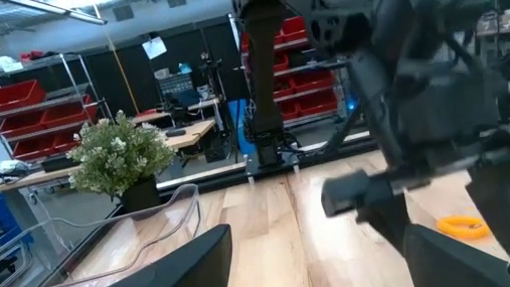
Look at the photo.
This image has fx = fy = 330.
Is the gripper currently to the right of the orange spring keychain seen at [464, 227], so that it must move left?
no

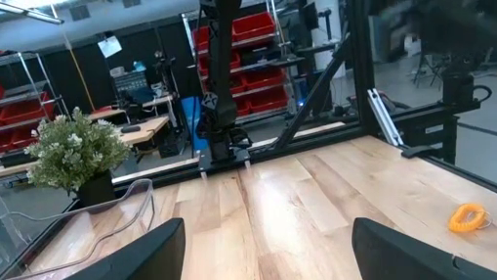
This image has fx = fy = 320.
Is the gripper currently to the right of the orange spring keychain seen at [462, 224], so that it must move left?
no

